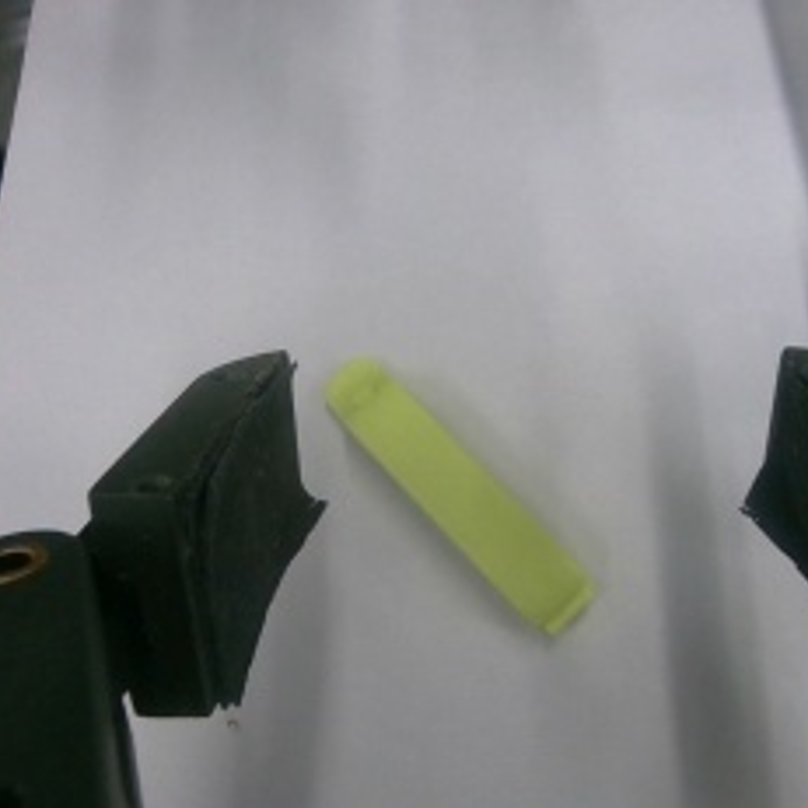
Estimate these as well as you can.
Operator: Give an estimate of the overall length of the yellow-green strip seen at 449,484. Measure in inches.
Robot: It's 2.6 in long.
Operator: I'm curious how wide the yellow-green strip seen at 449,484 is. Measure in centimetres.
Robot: About 1.2 cm.
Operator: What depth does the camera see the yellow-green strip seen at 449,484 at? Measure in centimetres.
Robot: Looks like 13.5 cm.
